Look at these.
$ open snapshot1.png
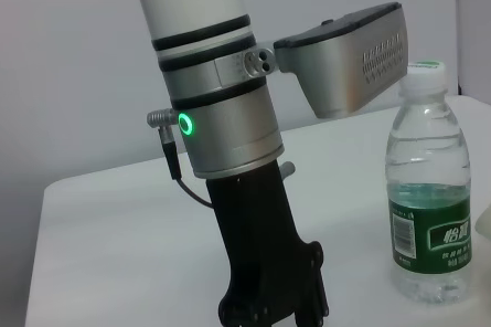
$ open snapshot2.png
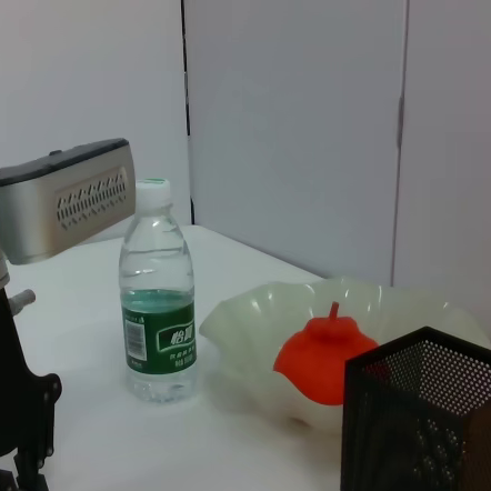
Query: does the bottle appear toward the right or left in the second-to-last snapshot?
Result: right
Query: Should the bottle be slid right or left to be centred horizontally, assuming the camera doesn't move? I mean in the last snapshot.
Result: right
